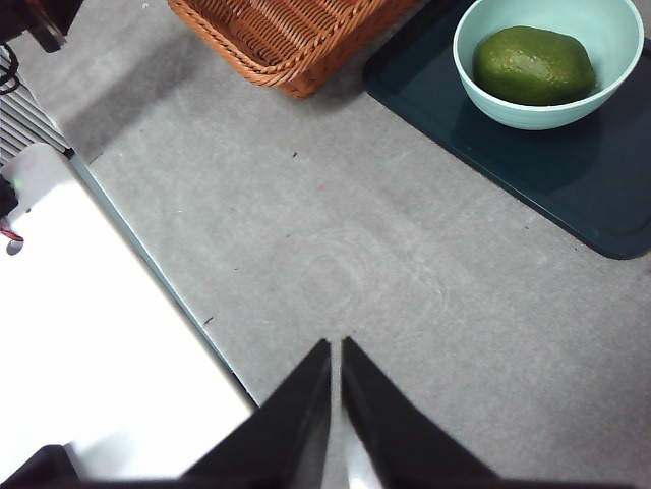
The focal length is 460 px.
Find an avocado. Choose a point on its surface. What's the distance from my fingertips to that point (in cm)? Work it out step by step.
Where the fingertips would meet: pixel (337, 353), depth ≈ 12.3 cm
Avocado: pixel (525, 65), depth ≈ 31.9 cm
Ahead = object depth - fingertip depth = 31.9 - 12.3 = 19.6 cm
Right of the fingertips ≈ 13.2 cm
Down from the fingertips ≈ -15.2 cm
Total distance = √(ahead² + right² + down²) = √(19.6² + 13.2² + (-15.2)²) = 28.1 cm
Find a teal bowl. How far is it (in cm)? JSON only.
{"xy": [606, 25], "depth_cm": 32.2}
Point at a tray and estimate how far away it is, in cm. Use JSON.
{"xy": [582, 172], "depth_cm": 33.1}
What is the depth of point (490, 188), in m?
0.347
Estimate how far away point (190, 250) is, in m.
0.393
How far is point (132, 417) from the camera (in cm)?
34.6
